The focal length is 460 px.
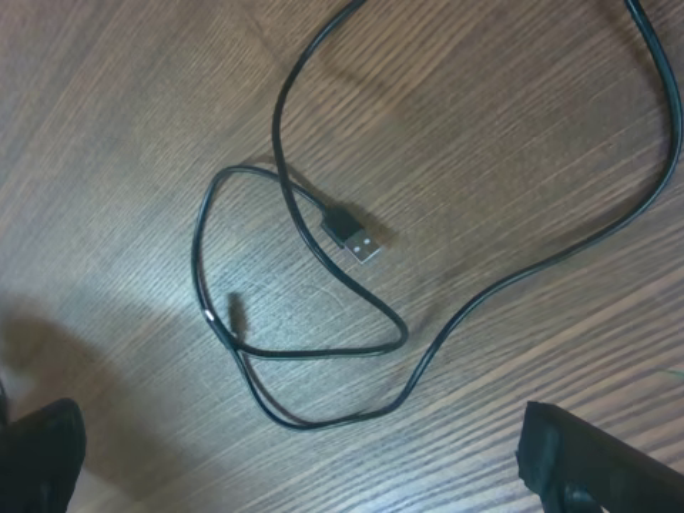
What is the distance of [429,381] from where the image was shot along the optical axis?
0.738ft

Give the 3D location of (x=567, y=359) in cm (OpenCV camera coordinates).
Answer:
(9.5, 4.4, 20.2)

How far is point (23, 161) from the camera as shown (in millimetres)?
292

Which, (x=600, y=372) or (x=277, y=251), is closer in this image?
(x=600, y=372)

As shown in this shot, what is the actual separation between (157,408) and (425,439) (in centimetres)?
17.2

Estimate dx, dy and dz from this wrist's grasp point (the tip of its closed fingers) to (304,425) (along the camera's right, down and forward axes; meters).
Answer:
(-0.014, 0.059, 0.160)

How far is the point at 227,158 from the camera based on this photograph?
9.44 inches

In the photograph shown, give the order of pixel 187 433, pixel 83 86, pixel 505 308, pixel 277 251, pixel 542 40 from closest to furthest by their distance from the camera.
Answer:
pixel 542 40 → pixel 505 308 → pixel 277 251 → pixel 83 86 → pixel 187 433

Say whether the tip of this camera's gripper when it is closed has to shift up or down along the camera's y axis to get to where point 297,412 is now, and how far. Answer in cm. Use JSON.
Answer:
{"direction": "down", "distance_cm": 5.2}

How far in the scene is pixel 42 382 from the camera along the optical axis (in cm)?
32.9

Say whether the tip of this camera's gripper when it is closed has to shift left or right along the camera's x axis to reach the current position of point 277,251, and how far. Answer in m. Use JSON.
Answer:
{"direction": "left", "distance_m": 0.027}

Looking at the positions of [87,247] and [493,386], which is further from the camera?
[87,247]

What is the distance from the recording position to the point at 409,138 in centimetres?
20.7

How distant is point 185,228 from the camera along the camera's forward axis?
25.7 centimetres

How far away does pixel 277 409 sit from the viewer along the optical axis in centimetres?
25.9

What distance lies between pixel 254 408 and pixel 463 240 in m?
0.152

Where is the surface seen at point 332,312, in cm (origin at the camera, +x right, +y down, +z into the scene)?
(-0.5, 2.9, 23.6)

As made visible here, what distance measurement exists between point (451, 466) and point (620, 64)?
188 mm

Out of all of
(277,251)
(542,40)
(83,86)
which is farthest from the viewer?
(83,86)

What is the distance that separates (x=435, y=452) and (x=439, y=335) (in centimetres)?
7.2

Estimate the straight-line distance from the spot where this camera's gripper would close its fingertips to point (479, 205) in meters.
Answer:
0.138

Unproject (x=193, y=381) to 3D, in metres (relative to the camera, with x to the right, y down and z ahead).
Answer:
(-0.092, 0.076, 0.277)

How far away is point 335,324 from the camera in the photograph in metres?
0.236

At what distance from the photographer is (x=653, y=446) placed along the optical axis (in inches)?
7.79

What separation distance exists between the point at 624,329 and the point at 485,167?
8.6cm

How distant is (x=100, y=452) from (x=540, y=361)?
299 mm

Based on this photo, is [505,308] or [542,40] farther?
[505,308]
